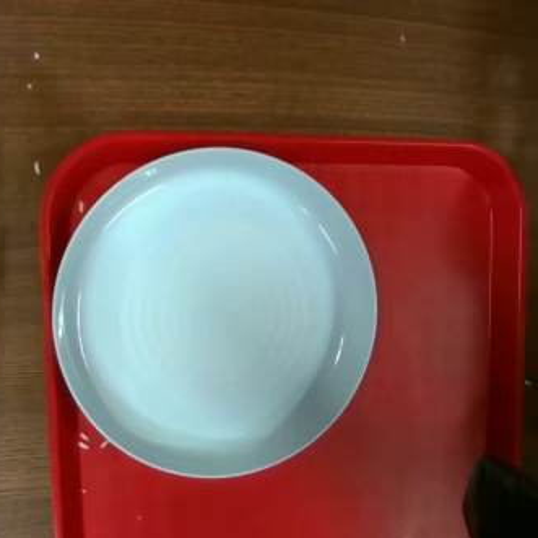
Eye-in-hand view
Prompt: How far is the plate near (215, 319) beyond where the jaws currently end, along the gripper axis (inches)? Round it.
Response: 8 inches

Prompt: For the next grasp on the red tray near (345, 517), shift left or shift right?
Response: right

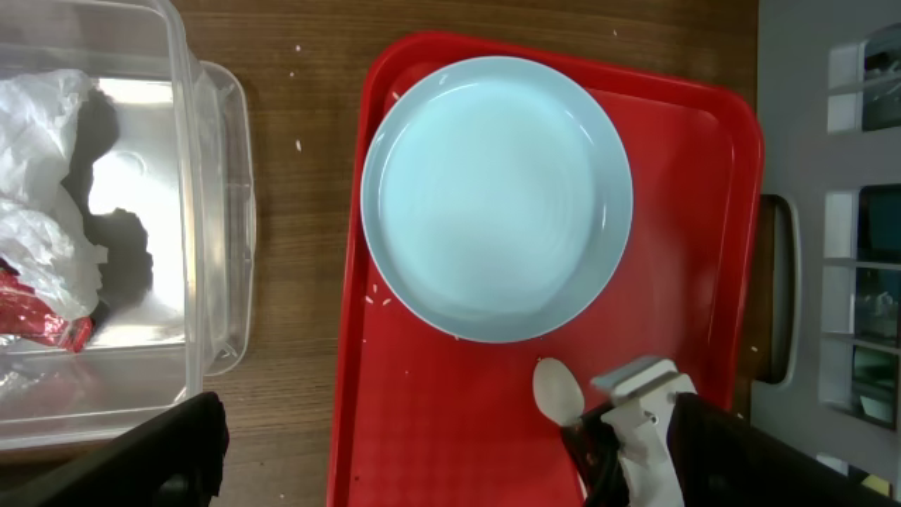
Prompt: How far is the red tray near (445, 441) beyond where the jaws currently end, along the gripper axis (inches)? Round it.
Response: 6 inches

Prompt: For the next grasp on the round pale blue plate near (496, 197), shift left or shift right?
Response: right

